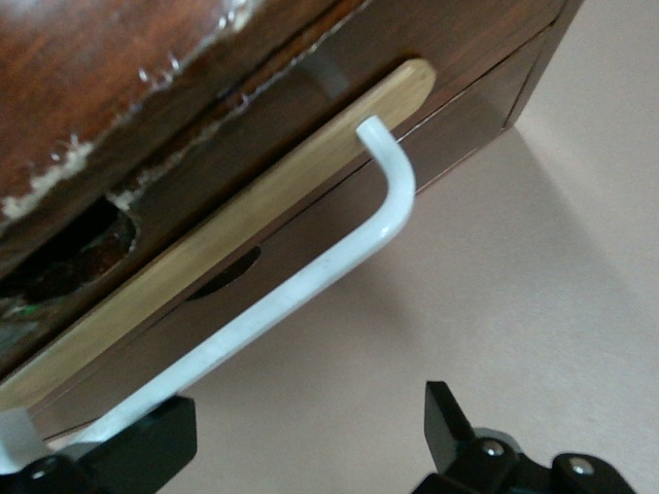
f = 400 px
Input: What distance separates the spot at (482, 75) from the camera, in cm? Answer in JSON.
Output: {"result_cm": 15.0}
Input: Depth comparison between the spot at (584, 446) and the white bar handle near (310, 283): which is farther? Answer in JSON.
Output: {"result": "spot at (584, 446)"}
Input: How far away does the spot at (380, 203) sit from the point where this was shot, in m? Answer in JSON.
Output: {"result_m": 0.204}
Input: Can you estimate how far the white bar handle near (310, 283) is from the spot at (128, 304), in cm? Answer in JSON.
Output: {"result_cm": 6.2}
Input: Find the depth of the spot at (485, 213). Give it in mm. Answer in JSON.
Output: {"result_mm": 252}
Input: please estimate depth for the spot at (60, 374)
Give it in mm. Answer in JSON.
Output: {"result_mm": 142}
